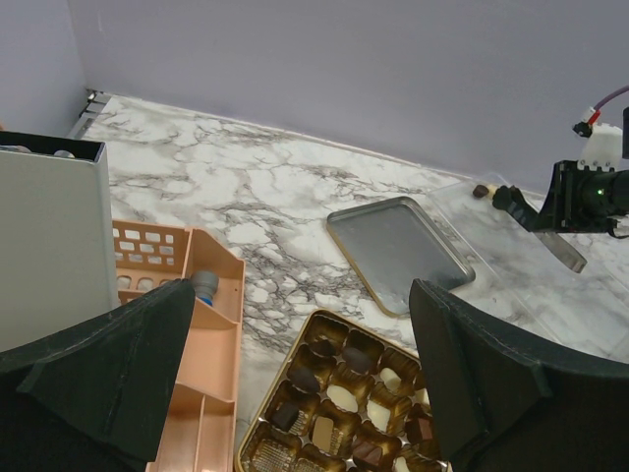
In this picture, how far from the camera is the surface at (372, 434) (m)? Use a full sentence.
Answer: The estimated depth of the surface at (372, 434) from the camera is 0.368 m.
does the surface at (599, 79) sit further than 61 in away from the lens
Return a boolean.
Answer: false
